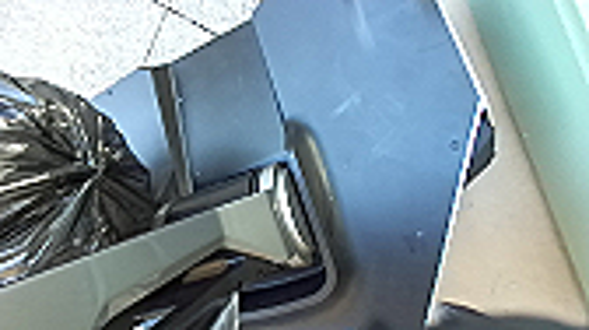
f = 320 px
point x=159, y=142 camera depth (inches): 20.3
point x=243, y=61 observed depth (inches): 19.3
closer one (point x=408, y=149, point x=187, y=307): point x=187, y=307
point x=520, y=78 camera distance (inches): 20.3
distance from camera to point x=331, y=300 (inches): 14.6
